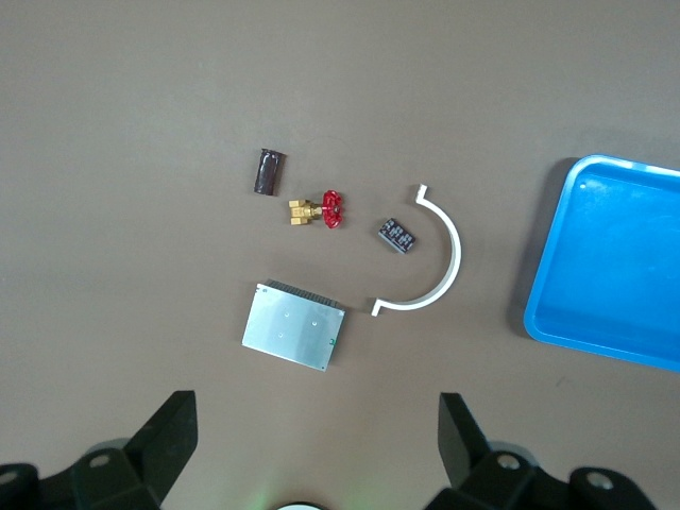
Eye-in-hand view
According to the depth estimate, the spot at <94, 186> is 61.2cm from the camera.
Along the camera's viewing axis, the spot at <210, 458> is 68.5cm out.
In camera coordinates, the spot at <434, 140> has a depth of 56.9cm.
